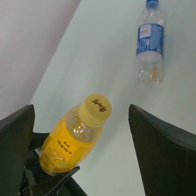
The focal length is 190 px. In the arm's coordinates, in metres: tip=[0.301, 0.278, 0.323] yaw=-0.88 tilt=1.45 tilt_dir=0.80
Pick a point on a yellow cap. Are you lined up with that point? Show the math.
Yellow cap: at (94, 109)
Going straight down, the gripper lands at: (190, 155)
Error right in the picture ≈ -0.016 m
Error up in the picture ≈ 0.016 m
Picture right, in the arm's axes = (cos(yaw), sin(yaw)) = (cos(-0.88), sin(-0.88)) = (0.637, -0.771)
Picture up, in the arm's axes = (-sin(yaw), cos(yaw)) = (0.771, 0.637)
Move = error right × picture right + error up × picture up = -0.016 × (0.637, -0.771) + 0.016 × (0.771, 0.637) = (0.002, 0.023) m
New position = tip + move = (0.301, 0.278) + (0.002, 0.023) = (0.303, 0.301) m
Length of the move = √(0.002² + 0.023²) = 0.023 m
Lined up (within 0.02 m)? 0.023 ≥ 0.02, so no
